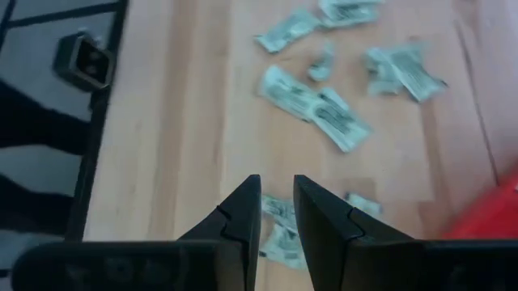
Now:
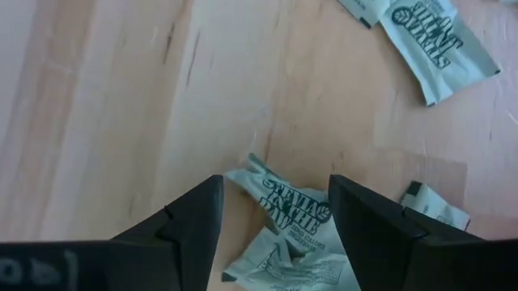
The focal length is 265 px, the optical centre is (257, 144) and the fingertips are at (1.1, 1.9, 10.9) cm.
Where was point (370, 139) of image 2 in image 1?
[319, 175]
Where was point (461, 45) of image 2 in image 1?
[353, 121]
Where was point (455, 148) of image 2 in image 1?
[364, 171]
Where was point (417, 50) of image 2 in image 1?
[332, 128]
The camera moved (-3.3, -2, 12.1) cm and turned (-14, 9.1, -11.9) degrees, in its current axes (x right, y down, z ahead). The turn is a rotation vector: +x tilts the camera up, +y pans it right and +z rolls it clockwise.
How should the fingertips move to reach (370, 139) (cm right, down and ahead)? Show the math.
Match in image 1: (319, 175)
Lens distortion: small
Corrected for the turn = (319, 175) rotated by (14, -9.1, 11.9) degrees = (275, 118)
Shift in x = 275 - 370 = -95 px
Pixels from centre = 275 - 257 = 18 px
Depth = (focal length * move right - pixels from centre * move ahead) / shift = (265 * (-3.3) - 18 * 12.1) / (-95) = (-874.5 - 217.8) / (-95) = -1092.3 / (-95) = 11.5 cm
Right of the camera = (x - centre x) * depth / focal length = (370 - 257) * 11.5 / 265 = 4.9 cm
Down from the camera = (y - centre y) * depth / focal length = (139 - 144) * 11.5 / 265 = -0.2 cm
Offset = (right, down, depth) - fingertips = (4.9, -0.2, 11.5) - (1.1, 1.9, 10.9) = (3.8, -2.1, 0.6) cm
Would the fingertips close on that exact spot? maybe
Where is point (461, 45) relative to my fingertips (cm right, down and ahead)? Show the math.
Match in image 1: (353, 121)
Lens distortion: small
Corrected for the turn = (353, 121) rotated by (14, -9.1, 11.9) degrees = (320, 72)
Shift in x = 320 - 461 = -141 px
Pixels from centre = 320 - 257 = 63 px
Depth = (focal length * move right - pixels from centre * move ahead) / shift = (265 * (-3.3) - 63 * 12.1) / (-141) = (-874.5 - 762.3) / (-141) = -1636.8 / (-141) = 11.6 cm
Right of the camera ~ 9.1 cm
Down from the camera ~ -4.4 cm
Offset = (right, down, depth) - fingertips = (9.1, -4.4, 11.6) - (1.1, 1.9, 10.9) = (8.0, -6.3, 0.7) cm
Would the fingertips close on that exact spot? no
